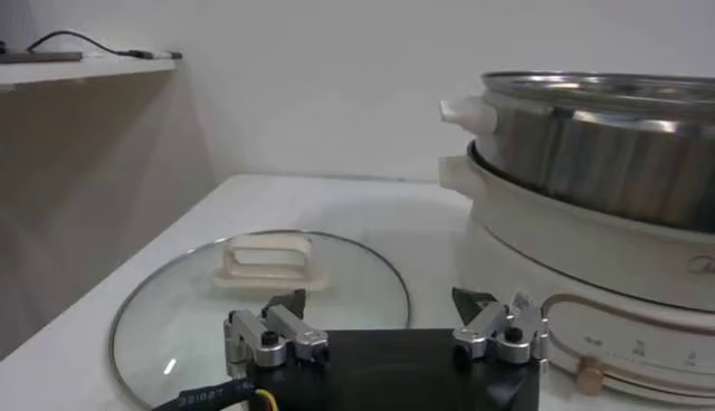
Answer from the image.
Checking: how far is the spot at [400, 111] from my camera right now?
26.0 inches.
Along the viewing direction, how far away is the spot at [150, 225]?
31.9 inches.
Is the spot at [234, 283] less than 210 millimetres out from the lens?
No.
